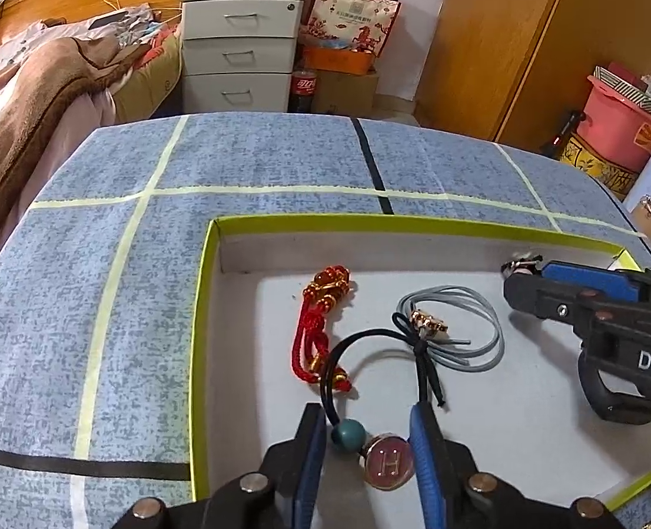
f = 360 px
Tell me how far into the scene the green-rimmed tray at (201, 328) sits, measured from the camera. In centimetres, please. 12.0
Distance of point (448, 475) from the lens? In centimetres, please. 7.3
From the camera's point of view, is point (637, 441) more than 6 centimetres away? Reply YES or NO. YES.
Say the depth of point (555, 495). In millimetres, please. 108
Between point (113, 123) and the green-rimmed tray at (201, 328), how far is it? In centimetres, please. 78.2
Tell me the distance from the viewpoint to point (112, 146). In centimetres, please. 25.3
